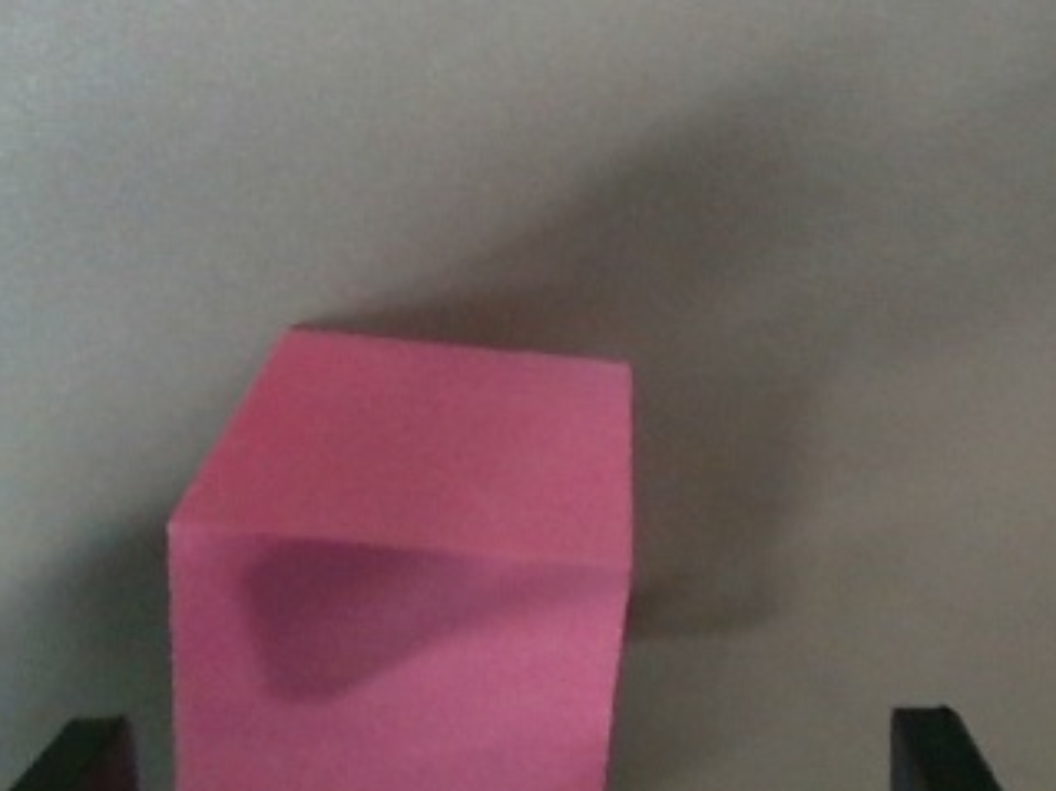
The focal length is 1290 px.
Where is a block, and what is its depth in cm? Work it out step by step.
Position in the image: (402, 537)
Opposite edges: (173, 594), (621, 638)
Span in pixels = √((621 - 173)² + (638 - 594)²) = 450 px
Physical span ≈ 5.5 cm
Distance = focal length × physical span / span in pixels = 1290 × 5.5 / 450 = 15.8 cm
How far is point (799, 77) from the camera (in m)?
0.198
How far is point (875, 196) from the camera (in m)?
0.204
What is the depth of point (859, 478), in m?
0.223
